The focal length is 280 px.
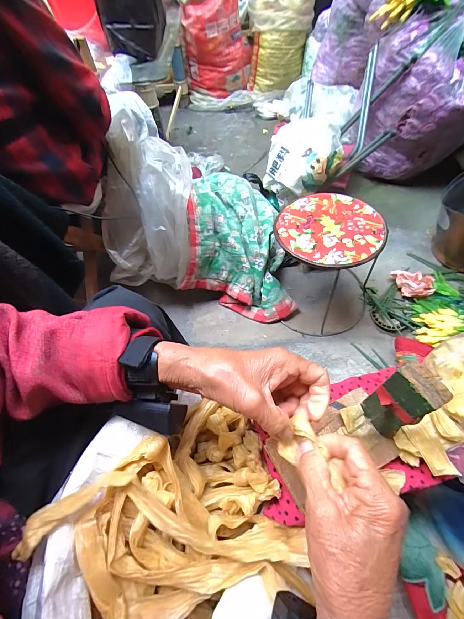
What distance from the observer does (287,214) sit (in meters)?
0.781

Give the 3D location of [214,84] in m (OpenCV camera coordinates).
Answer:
(-0.102, -1.277, 1.589)

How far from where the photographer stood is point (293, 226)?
2.494 ft

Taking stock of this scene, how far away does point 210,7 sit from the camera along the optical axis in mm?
1330

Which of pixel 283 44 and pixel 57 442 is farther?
pixel 283 44

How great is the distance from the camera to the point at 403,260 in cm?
103.2

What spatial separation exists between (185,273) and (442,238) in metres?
0.864

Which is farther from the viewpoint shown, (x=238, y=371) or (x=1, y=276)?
(x=1, y=276)

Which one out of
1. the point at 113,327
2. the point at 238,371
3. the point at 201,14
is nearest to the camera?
the point at 238,371

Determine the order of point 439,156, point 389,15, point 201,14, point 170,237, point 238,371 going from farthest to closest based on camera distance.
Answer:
point 201,14, point 439,156, point 389,15, point 170,237, point 238,371

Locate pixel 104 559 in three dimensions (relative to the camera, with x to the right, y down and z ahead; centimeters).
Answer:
(-11.6, 22.6, 25.7)

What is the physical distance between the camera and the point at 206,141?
1449 millimetres

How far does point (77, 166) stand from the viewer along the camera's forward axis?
65.7 centimetres

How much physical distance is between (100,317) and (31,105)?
1.800 ft

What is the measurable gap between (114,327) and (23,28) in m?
0.583

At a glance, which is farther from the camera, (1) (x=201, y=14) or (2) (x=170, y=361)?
(1) (x=201, y=14)

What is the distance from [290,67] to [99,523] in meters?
2.036

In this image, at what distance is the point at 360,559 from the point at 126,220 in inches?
37.79

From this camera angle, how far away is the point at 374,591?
17.2 cm

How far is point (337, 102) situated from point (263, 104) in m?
0.452

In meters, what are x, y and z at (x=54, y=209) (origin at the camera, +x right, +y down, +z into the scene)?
(-0.407, -0.230, 0.646)

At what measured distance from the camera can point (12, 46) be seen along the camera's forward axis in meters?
0.508

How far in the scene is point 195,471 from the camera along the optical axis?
12.87 inches
